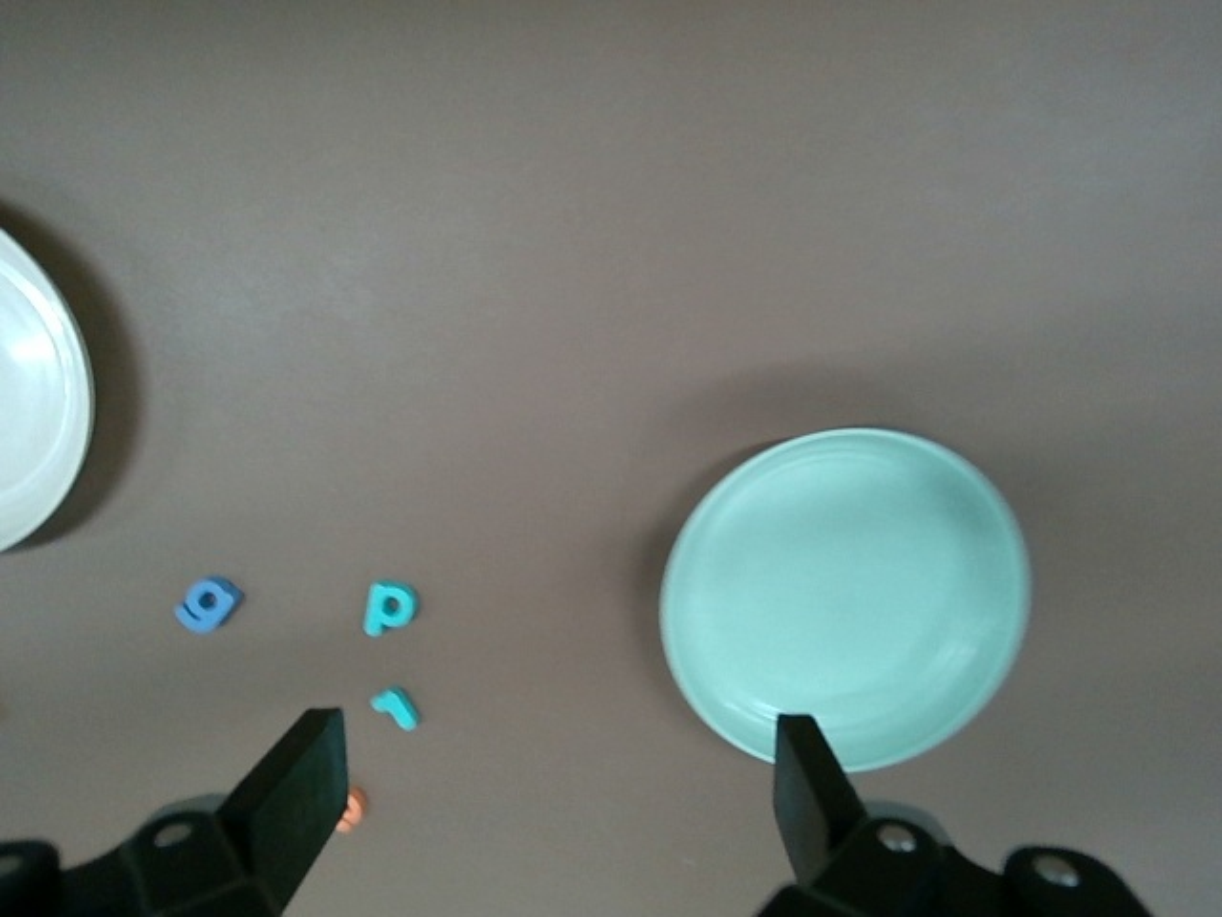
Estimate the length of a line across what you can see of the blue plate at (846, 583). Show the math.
True span ≈ 19.9 cm
Edge pixels: (666, 573), (1024, 621)
Apparent span = √((1024 - 666)² + (621 - 573)²) = 361 px
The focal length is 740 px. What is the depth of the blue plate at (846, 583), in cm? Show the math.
Depth = focal length · true span / apparent span = 740 · 19.9 / 361 = 40.8 cm
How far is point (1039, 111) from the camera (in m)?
0.376
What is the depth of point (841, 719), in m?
0.433
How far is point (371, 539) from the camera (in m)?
0.416
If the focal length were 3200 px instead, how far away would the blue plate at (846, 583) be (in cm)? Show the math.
Depth = focal length · true span / apparent span = 3200 · 19.9 / 361 = 176.4 cm
